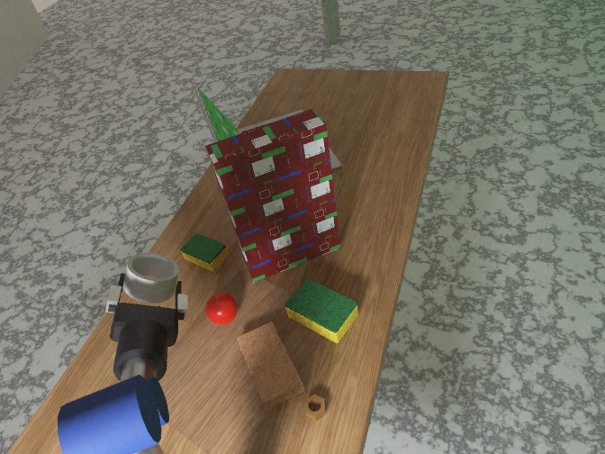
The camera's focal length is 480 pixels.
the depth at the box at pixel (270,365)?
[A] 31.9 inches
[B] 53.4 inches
[A] 31.9 inches
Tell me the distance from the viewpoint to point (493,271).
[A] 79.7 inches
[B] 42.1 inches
[A] 79.7 inches
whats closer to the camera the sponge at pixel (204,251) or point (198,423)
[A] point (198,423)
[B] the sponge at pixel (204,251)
[A] point (198,423)
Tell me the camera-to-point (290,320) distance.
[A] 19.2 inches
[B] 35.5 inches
[B] 35.5 inches
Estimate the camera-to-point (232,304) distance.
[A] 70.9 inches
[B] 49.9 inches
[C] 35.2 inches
[C] 35.2 inches
